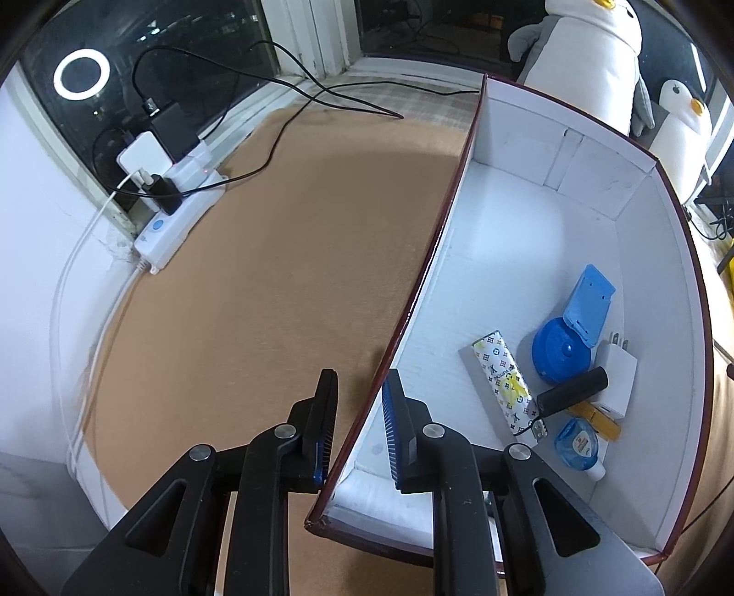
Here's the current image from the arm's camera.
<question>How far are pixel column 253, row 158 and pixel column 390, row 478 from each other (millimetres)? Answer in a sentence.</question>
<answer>As the crow flies, pixel column 253, row 158 to pixel column 390, row 478 is 351 mm.</answer>
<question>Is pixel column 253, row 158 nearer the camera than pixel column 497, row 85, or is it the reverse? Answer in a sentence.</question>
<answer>Between pixel column 497, row 85 and pixel column 253, row 158, the nearer to the camera turns out to be pixel column 497, row 85.</answer>
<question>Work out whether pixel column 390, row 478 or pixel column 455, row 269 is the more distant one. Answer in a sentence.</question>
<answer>Of pixel column 390, row 478 and pixel column 455, row 269, the one sitting further away is pixel column 455, row 269.</answer>
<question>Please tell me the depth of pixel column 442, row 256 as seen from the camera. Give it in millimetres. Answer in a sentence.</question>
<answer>Looking through the camera, pixel column 442, row 256 is about 205 mm away.</answer>
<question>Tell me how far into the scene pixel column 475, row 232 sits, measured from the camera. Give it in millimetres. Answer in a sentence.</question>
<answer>Measured from the camera, pixel column 475, row 232 is 213 mm away.</answer>
